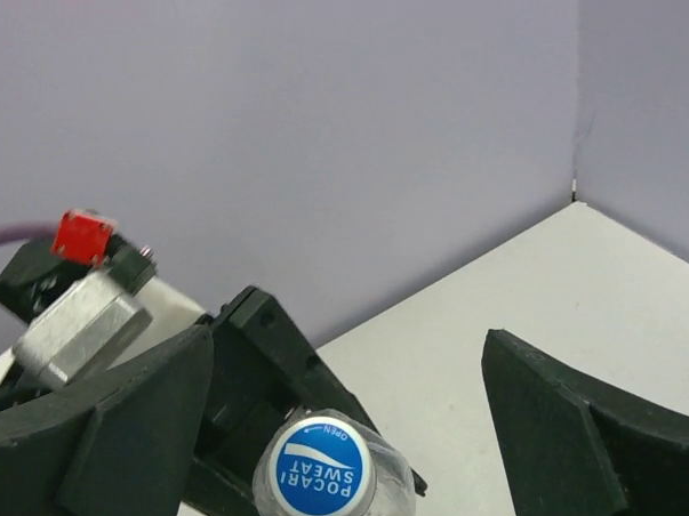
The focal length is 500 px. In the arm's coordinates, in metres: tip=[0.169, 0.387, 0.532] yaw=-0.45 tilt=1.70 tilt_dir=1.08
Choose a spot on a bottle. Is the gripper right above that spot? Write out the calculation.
Bottle: pixel (334, 478)
Spot straight below the gripper: (404, 478)
Gap right in the picture ≈ -0.007 m
Gap up in the picture ≈ -0.037 m
Picture right, in the arm's axes = (cos(yaw), sin(yaw)) = (cos(-0.45), sin(-0.45)) = (0.900, -0.435)
Picture up, in the arm's axes = (-sin(yaw), cos(yaw)) = (0.435, 0.900)
Move = gap right × picture right + gap up × picture up = -0.007 × (0.900, -0.435) + (-0.037) × (0.435, 0.900) = (-0.022, -0.030) m
Goal = tip + move = (0.169, 0.387) + (-0.022, -0.030) = (0.147, 0.357) m
Length of the move = √((-0.022)² + (-0.030)²) = 0.037 m
Lined up (within 0.02 m)? 0.037 ≥ 0.02, so no
